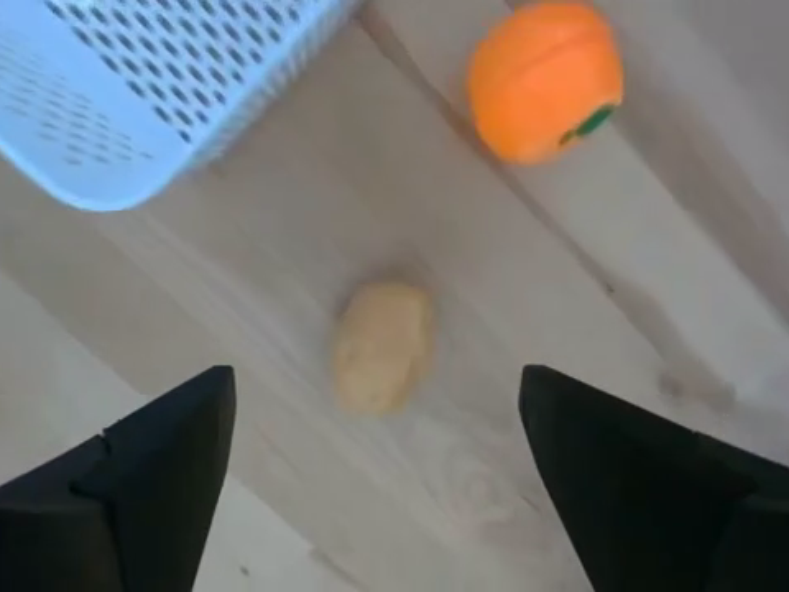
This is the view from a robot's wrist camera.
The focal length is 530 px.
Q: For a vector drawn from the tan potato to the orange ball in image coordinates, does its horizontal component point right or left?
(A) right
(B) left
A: A
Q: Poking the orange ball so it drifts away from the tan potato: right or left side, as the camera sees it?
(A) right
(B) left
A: B
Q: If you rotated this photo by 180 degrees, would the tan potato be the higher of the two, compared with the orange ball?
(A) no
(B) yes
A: B
